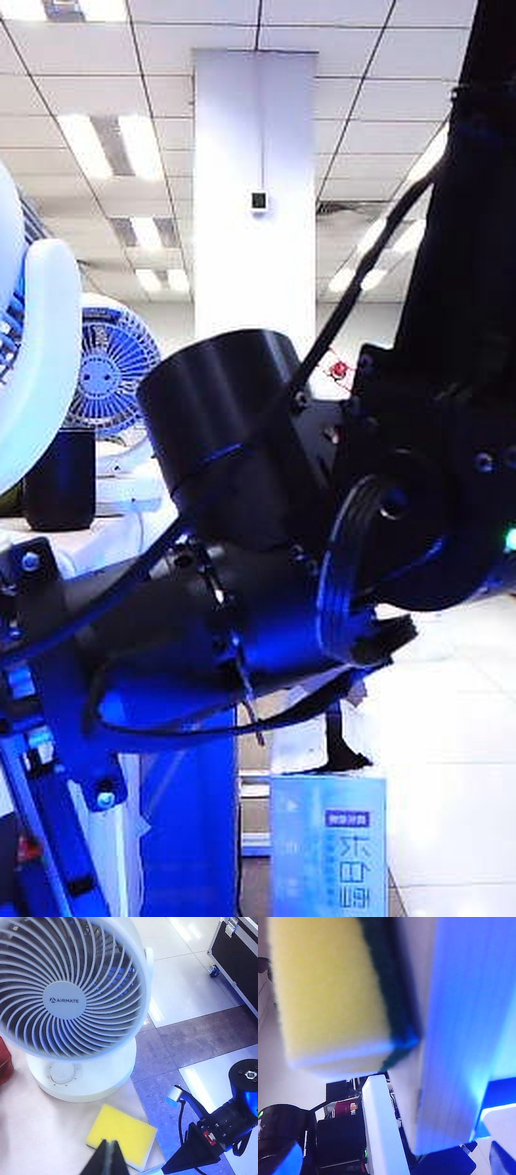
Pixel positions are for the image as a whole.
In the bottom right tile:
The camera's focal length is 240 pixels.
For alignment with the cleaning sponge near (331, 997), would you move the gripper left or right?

left

